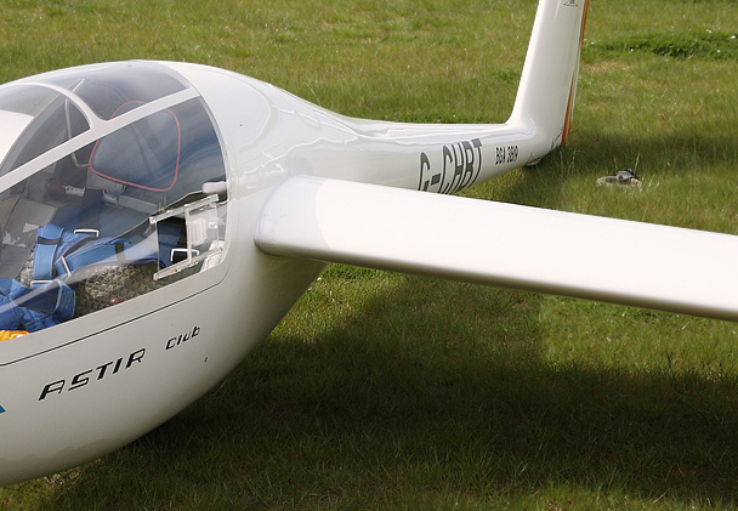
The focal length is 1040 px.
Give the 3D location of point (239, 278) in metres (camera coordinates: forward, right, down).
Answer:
(4.78, -0.60, 0.11)

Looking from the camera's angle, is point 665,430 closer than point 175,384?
No

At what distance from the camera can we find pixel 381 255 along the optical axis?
15.7 feet

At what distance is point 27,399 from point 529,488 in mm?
2552

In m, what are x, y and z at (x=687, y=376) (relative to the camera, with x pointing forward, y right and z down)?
(6.43, 1.88, 0.71)

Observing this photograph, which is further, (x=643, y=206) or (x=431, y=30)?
(x=431, y=30)

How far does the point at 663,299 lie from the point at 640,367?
2038mm

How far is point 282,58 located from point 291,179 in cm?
815

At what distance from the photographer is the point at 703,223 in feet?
27.9

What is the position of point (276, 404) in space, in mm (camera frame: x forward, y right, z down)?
(5861, -524, 832)

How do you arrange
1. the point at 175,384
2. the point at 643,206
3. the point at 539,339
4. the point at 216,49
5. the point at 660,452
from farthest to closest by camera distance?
the point at 216,49 → the point at 643,206 → the point at 539,339 → the point at 660,452 → the point at 175,384

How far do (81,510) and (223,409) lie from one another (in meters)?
1.15

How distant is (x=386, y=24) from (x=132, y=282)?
38.2 feet

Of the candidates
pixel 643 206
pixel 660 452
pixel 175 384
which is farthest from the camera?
pixel 643 206

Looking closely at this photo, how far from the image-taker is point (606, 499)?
204 inches

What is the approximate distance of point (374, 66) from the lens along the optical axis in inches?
509

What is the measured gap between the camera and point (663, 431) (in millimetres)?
5829

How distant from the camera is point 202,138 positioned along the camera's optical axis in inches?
188

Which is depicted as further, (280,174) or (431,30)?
(431,30)

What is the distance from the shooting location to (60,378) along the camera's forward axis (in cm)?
394

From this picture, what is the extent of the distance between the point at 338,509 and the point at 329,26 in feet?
36.3

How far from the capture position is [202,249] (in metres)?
4.56

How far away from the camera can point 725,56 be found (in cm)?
1391
